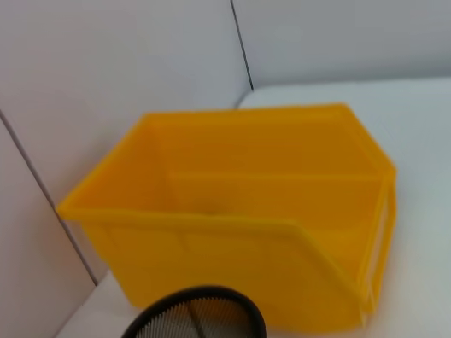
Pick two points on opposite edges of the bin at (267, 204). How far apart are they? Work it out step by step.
Real span ≈ 23.2 cm
Opposite edges: (85, 230), (394, 215)
Span in the image = √((394 - 85)² + (230 - 215)²) = 309 px
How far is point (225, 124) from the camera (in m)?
0.412
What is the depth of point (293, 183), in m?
0.429
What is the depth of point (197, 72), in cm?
59.9
